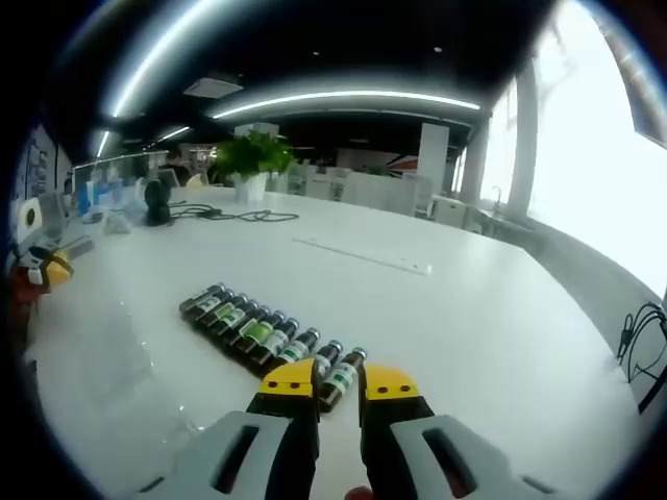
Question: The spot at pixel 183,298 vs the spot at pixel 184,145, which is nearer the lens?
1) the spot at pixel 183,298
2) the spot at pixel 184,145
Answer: 1) the spot at pixel 183,298

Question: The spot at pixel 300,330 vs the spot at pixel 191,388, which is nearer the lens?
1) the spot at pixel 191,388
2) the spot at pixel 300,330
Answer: 1) the spot at pixel 191,388

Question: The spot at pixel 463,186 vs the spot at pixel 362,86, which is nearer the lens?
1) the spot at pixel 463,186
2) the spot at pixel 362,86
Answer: 2) the spot at pixel 362,86

